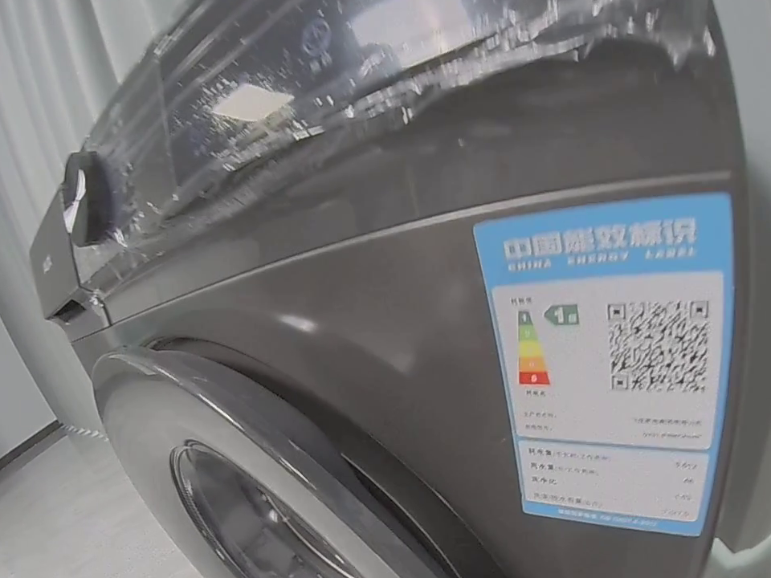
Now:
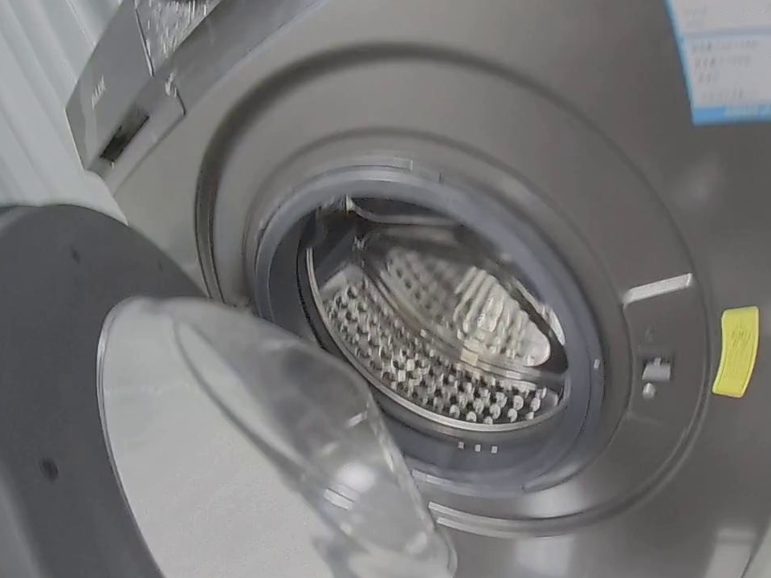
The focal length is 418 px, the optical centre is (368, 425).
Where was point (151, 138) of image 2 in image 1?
[87, 328]
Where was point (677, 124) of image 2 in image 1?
[508, 509]
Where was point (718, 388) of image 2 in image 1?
out of view
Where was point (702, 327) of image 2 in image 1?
out of view
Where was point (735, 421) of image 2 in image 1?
out of view
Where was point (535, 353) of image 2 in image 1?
hidden
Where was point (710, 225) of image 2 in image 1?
out of view
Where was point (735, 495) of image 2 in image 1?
out of view
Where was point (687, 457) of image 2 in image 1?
out of view
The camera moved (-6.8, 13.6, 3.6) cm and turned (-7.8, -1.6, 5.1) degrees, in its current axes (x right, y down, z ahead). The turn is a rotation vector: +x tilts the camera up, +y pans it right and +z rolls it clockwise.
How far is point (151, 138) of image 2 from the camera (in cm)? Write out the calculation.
In image 1: (87, 328)
Lens distortion: too large to triangulate
Estimated depth ≈ 29.3 cm
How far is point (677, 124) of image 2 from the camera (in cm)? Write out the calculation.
In image 1: (508, 509)
Lens distortion: too large to triangulate
Estimated depth ≈ 12.8 cm
